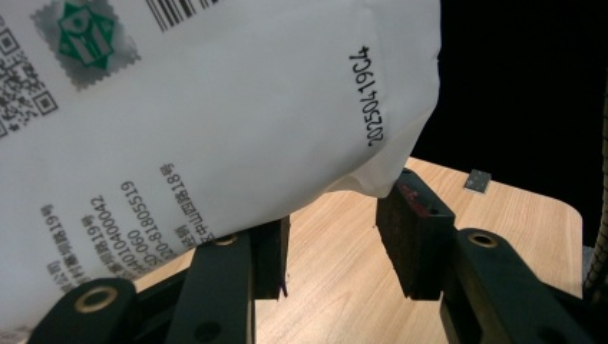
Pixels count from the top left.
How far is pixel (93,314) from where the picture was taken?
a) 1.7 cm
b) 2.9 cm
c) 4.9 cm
c
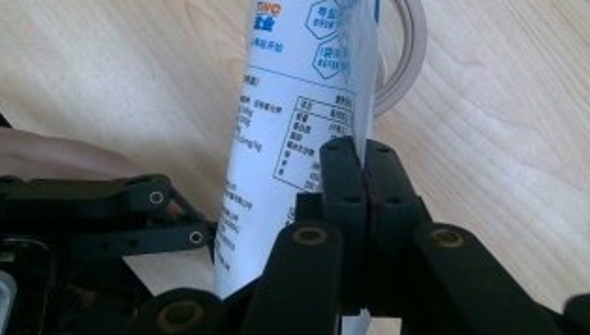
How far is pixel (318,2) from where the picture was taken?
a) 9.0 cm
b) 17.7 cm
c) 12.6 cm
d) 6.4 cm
c
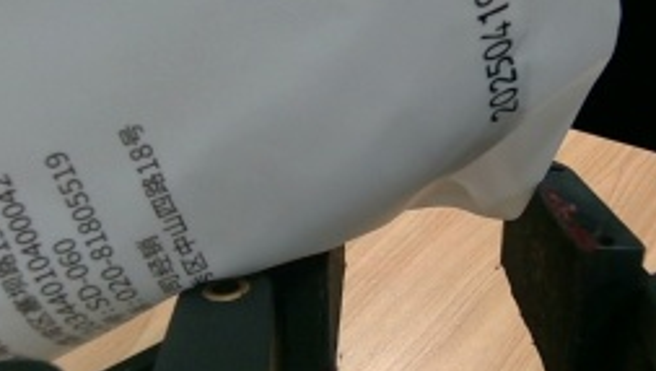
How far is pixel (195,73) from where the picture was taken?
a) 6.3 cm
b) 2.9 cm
a
